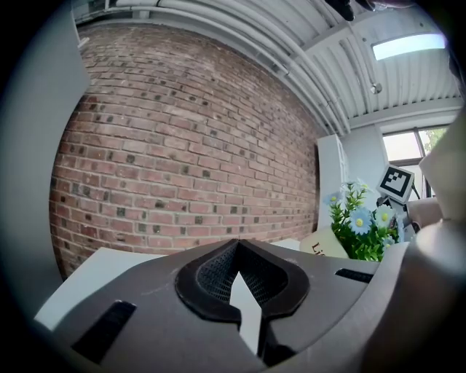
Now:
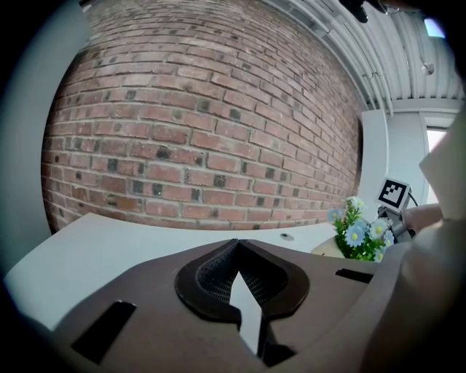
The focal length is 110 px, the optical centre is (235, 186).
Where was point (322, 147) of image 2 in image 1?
[276, 182]
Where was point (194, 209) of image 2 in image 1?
[182, 240]
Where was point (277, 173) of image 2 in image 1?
[239, 209]
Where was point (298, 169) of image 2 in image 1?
[255, 203]
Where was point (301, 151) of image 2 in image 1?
[257, 190]
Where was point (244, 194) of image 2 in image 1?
[216, 227]
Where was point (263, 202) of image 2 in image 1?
[231, 231]
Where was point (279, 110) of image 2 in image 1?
[237, 164]
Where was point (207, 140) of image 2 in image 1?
[188, 194]
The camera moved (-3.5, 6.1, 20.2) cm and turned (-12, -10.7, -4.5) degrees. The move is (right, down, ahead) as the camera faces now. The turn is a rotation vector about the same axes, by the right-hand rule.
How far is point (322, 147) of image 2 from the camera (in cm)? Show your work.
In image 1: (276, 182)
Lens distortion: too large to triangulate
Depth ≈ 51.8 cm
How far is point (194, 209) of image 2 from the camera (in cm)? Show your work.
In image 1: (182, 240)
Lens distortion: too large to triangulate
Depth ≈ 35.0 cm
